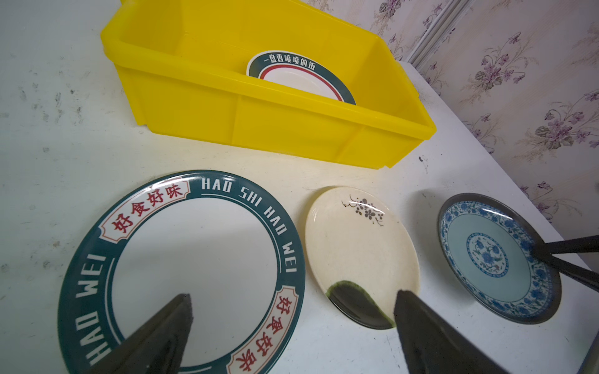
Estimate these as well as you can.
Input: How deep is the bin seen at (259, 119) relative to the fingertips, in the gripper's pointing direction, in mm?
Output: 179 millimeters
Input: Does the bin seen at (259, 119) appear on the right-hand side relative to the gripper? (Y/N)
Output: N
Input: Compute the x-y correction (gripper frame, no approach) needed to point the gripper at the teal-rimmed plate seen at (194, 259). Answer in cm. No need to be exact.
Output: Left 9 centimeters, then down 5 centimeters
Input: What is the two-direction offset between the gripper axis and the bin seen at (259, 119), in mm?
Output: Left 37 millimeters, then up 43 millimeters
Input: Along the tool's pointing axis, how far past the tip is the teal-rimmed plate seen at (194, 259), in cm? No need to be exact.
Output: 8 centimeters
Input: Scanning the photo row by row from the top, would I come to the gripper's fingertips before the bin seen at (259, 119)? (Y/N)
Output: N
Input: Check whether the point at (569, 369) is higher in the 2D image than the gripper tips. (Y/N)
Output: N
